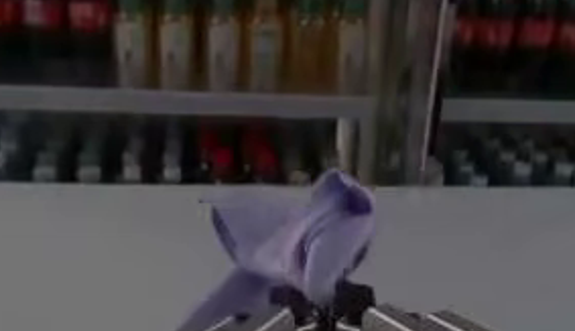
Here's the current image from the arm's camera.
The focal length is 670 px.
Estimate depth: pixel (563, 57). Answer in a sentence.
The depth of pixel (563, 57) is 119.0 cm.
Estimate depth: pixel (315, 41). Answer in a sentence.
The depth of pixel (315, 41) is 112.7 cm.
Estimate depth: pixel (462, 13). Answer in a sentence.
The depth of pixel (462, 13) is 113.4 cm.
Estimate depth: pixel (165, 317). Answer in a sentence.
The depth of pixel (165, 317) is 42.7 cm.
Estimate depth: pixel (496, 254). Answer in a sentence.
The depth of pixel (496, 254) is 53.0 cm.
